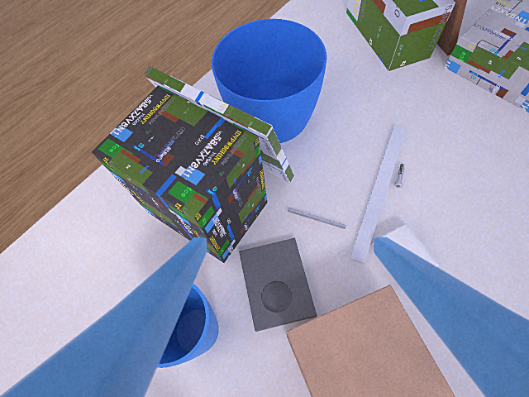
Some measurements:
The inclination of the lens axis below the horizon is 64°.
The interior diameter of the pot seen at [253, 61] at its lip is 11.0 cm.
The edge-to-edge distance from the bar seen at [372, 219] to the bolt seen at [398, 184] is 0.5 cm.
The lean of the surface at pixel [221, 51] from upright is 2°.
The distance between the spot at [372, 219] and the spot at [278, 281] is 11.2 cm.
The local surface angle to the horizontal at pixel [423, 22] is 90°.
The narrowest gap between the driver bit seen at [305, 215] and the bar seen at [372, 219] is 1.3 cm.
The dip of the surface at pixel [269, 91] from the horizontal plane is 0°.
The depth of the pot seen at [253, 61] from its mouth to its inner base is 7.9 cm.
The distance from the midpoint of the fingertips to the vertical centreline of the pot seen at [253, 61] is 22.7 cm.
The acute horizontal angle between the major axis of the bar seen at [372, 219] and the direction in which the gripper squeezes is 67°.
